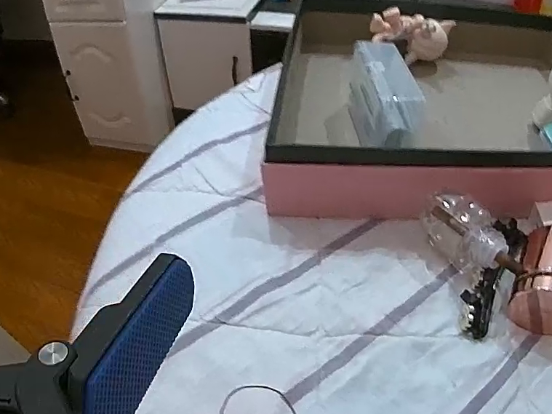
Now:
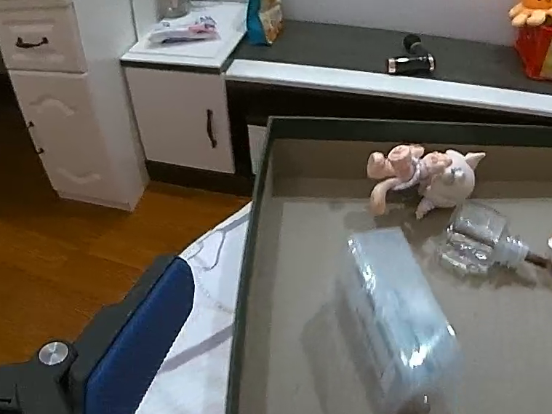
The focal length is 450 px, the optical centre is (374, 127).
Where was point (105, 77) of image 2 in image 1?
[140, 28]
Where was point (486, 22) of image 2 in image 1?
out of view
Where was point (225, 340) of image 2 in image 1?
[265, 127]
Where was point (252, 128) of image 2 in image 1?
hidden
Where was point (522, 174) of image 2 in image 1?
[486, 46]
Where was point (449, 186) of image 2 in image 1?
[427, 40]
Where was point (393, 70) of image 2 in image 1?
hidden
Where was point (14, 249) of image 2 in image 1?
[46, 190]
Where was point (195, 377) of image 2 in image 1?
[242, 147]
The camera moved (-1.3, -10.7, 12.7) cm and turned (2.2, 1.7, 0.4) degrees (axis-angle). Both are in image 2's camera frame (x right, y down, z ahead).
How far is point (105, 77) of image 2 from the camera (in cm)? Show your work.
In image 1: (140, 28)
Lens distortion: too large to triangulate
Estimated depth ≈ 97.8 cm
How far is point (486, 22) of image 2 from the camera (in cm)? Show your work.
In image 1: out of view, so can't triangulate
Estimated depth ≈ 133.7 cm
